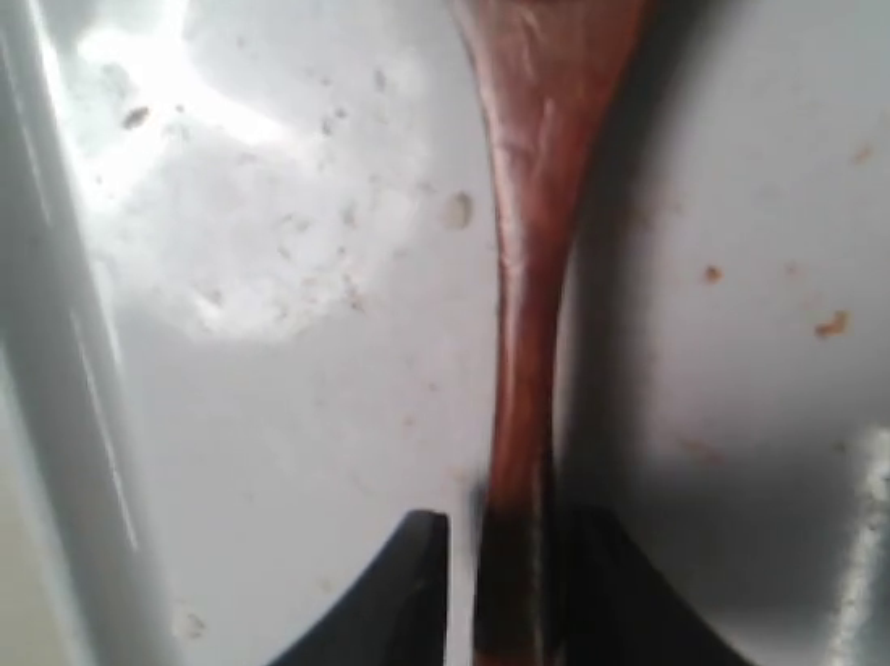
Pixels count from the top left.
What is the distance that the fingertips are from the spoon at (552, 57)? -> About 73 mm from the spoon at (552, 57).
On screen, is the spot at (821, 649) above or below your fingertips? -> In the image, the spot at (821, 649) is below the fingertips.
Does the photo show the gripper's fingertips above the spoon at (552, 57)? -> No.
